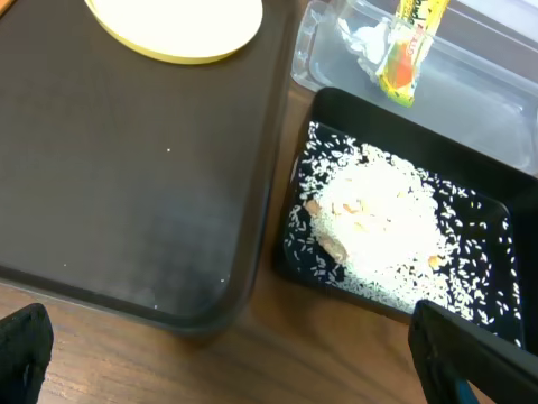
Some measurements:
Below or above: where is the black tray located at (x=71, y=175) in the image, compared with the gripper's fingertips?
above
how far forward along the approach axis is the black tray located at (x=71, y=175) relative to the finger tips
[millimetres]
188 mm
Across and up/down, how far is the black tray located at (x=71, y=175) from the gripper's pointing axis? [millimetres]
118 mm to the left / 27 mm down
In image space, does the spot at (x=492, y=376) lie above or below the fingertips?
below
